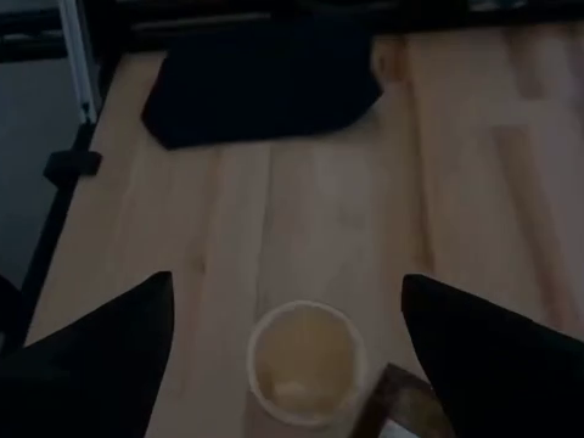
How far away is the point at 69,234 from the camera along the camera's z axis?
35.6 centimetres

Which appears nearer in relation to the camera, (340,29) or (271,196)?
(271,196)

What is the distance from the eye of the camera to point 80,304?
324mm

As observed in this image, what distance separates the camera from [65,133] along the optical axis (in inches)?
16.46

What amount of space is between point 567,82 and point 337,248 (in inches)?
10.73

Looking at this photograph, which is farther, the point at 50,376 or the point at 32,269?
the point at 32,269

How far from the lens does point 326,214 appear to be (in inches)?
13.56

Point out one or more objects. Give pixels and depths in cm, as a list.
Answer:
- dark blue cloth (256,84): 39.5 cm
- tan-topped jar (305,358): 18.8 cm

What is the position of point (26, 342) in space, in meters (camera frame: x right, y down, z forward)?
(-0.223, 0.104, 0.312)

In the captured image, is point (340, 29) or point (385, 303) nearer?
point (385, 303)

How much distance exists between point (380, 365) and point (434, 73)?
28.9 centimetres

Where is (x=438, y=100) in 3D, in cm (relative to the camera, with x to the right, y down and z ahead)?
(13.9, -11.3, 39.1)

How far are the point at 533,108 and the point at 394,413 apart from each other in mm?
296

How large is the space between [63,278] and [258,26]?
12.69 inches

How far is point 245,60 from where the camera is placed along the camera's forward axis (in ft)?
1.34

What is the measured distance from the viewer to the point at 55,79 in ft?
1.51

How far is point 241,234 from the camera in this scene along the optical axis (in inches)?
13.47

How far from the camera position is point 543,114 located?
37.4 cm
